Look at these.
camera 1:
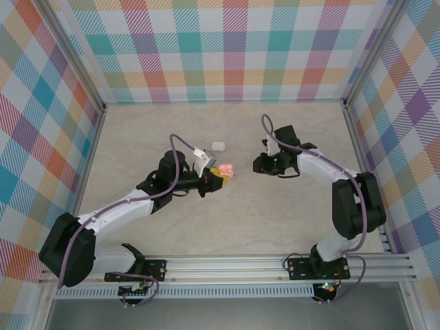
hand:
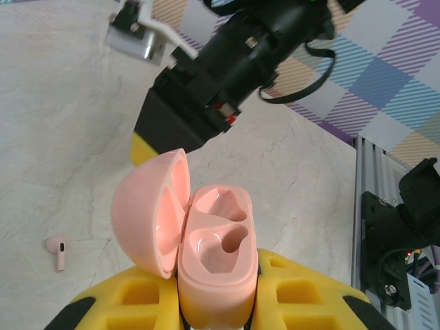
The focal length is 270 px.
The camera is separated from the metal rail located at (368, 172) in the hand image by 56.1 centimetres.
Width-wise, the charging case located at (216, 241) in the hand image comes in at 4.4 centimetres.
